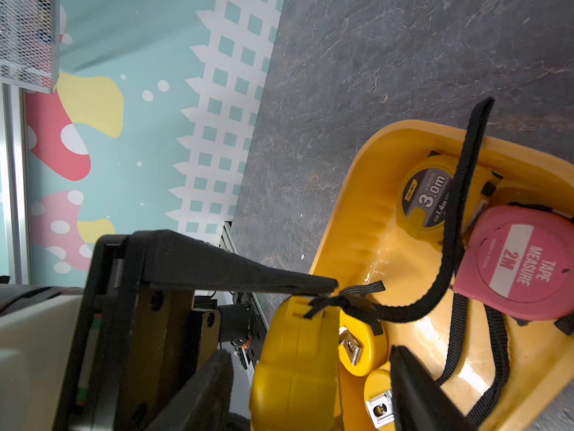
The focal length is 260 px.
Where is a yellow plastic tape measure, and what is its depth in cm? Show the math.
Position in the image: (291, 382)
Edges: (254, 377), (337, 379)
Span in the image = sqrt((337 - 254)^2 + (379 - 377)^2) = 83 px
True span: about 2.7 cm
Distance = focal length * true span / span in the image = 260 * 2.7 / 83 = 8.5 cm
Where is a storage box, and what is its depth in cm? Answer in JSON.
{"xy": [363, 223], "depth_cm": 25.4}
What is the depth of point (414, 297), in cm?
22.5
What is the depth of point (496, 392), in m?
0.168
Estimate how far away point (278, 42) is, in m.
0.534
